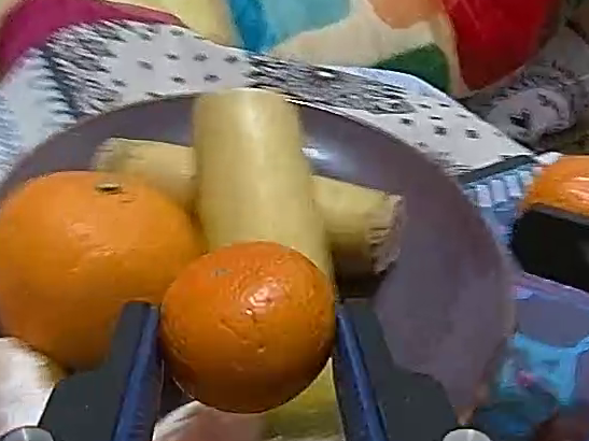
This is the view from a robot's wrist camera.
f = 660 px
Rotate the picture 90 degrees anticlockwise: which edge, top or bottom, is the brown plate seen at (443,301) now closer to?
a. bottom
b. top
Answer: b.
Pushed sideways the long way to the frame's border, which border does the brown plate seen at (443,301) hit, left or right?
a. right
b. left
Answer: b.
